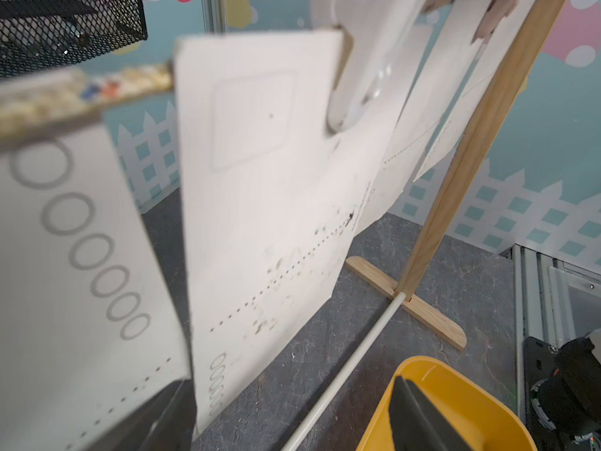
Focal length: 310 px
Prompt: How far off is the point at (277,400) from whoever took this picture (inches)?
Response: 16.1 inches

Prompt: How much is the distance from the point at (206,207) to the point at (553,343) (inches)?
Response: 24.9 inches

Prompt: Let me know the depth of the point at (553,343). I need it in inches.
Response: 19.7 inches

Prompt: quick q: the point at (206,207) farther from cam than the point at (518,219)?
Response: no

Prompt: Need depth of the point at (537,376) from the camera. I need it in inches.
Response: 17.9 inches

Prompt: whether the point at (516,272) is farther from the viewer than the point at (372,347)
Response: yes

